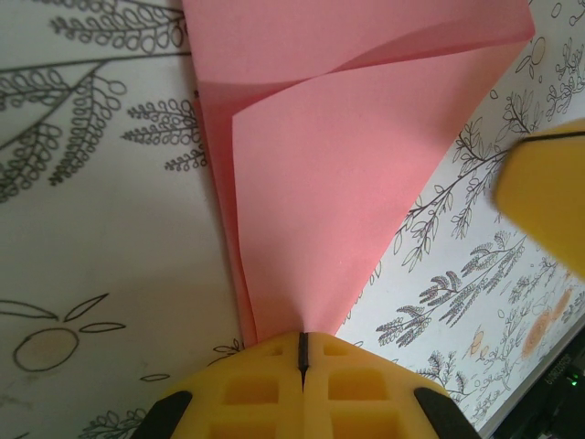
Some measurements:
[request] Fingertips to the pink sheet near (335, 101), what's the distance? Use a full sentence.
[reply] The separation between the fingertips and the pink sheet near (335, 101) measures 63 millimeters.
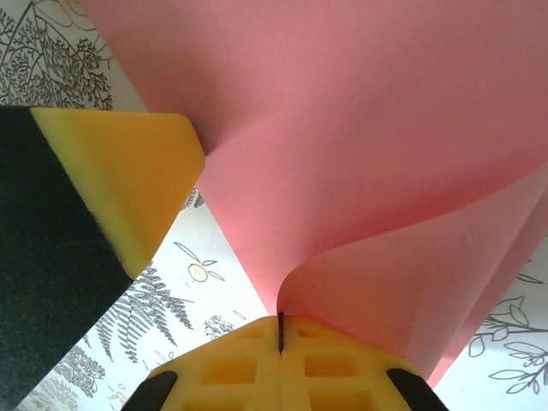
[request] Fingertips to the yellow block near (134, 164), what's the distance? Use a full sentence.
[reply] The separation between the fingertips and the yellow block near (134, 164) measures 59 millimeters.
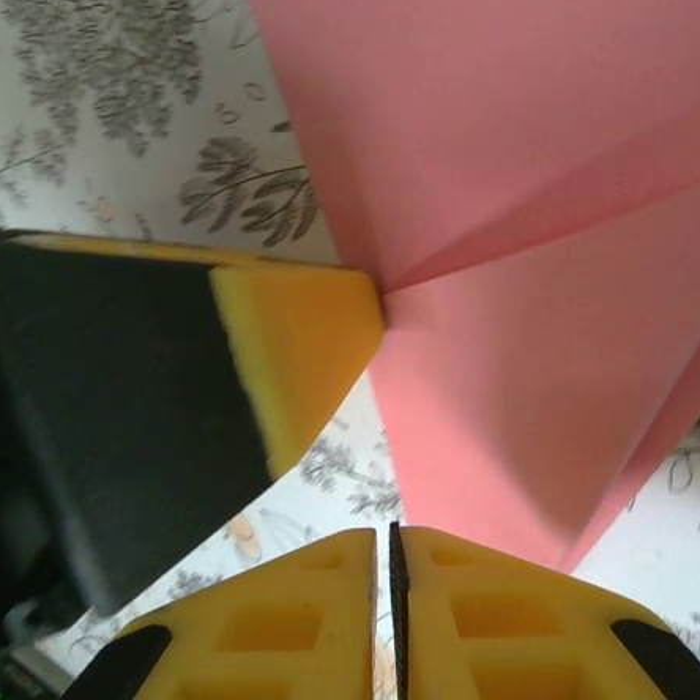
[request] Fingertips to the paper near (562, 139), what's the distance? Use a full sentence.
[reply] The separation between the fingertips and the paper near (562, 139) measures 69 millimeters.
